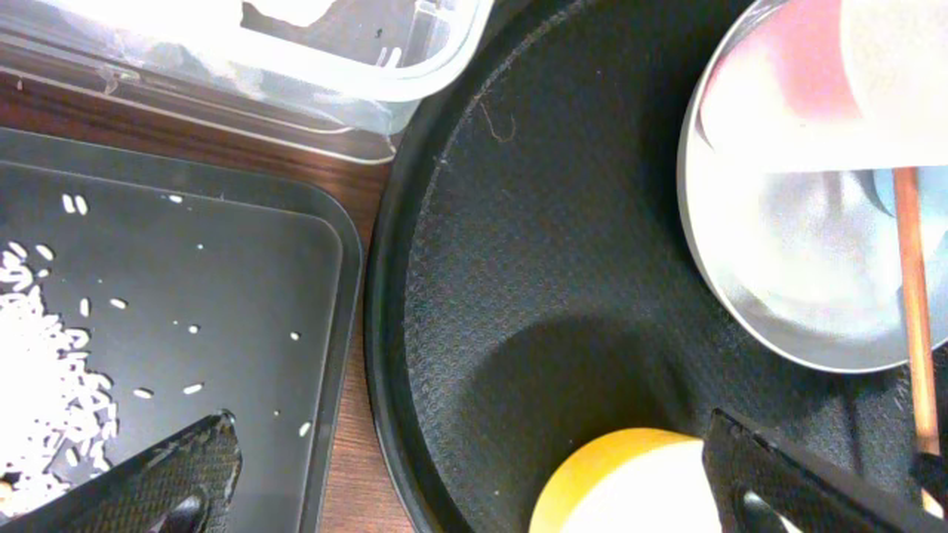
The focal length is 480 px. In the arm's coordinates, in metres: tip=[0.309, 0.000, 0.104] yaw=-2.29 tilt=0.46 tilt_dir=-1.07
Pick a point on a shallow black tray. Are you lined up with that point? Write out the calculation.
Shallow black tray: pixel (261, 286)
Spot straight below the gripper: (428, 338)
Gap right in the image ≈ -0.067 m
Gap up in the image ≈ 0.022 m
Image right, in the arm's axes = (cos(yaw), sin(yaw)) = (cos(-2.29), sin(-2.29)) = (-0.659, -0.752)
Image up, in the arm's axes = (-sin(yaw), cos(yaw)) = (0.752, -0.659)
Move = gap right × image right + gap up × image up = -0.067 × (-0.659, -0.752) + 0.022 × (0.752, -0.659) = (0.061, 0.036) m
New position = tip + move = (0.309, 0.000) + (0.061, 0.036) = (0.370, 0.036) m
Distance to move = √(0.061² + 0.036²) = 0.071 m
Lined up (within 0.02 m)? 0.071 ≥ 0.02, so no
